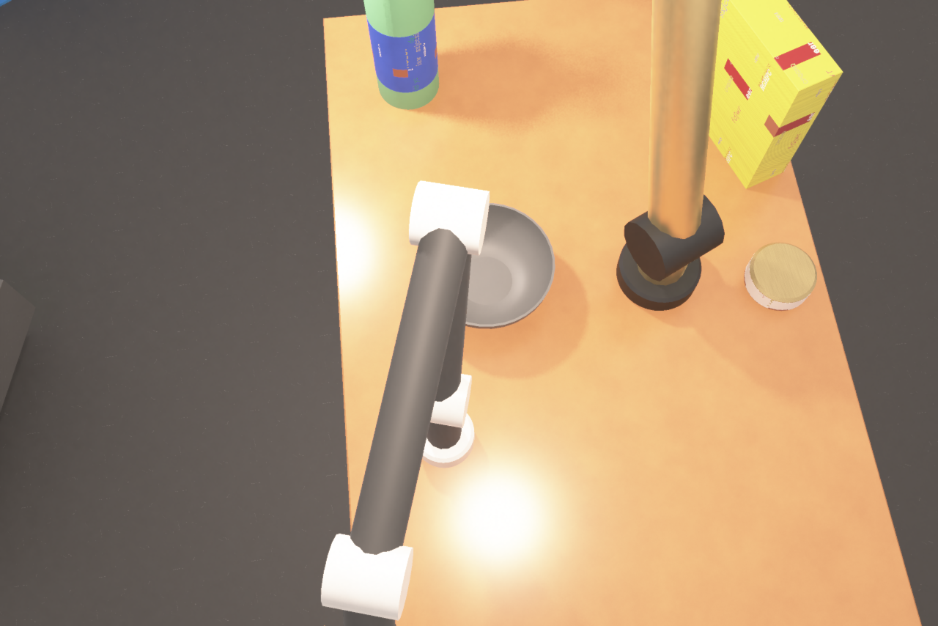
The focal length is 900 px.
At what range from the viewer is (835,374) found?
1.125m

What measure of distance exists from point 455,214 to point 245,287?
1.562m

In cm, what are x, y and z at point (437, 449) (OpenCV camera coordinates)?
(-3.7, 16.0, 105.8)

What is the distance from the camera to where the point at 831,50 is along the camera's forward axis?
246.8cm

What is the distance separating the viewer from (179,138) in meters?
2.378

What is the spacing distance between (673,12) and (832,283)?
1591mm

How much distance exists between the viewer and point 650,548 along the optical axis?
1046 millimetres

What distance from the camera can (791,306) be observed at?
114.1 cm

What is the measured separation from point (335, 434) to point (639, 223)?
1.204m

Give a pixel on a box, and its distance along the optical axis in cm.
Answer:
[766,86], 108.1 cm

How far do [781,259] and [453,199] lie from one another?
0.573 m

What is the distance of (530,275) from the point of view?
116.8 cm

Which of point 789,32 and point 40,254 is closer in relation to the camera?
point 789,32

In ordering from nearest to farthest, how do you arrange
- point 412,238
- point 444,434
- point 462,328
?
point 412,238 → point 462,328 → point 444,434

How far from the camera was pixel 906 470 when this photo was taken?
2.023 metres

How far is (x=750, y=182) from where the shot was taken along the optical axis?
1210 millimetres

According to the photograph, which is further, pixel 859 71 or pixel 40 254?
pixel 859 71

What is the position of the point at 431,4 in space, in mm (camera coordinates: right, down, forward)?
(-47, -386, 1126)
